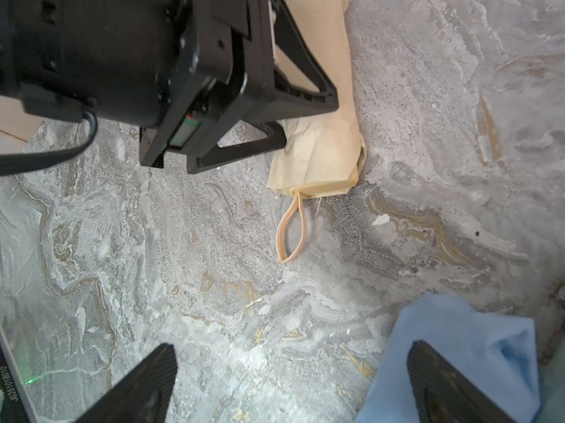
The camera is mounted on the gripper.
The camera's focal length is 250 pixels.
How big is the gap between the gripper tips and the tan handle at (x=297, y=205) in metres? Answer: 0.132
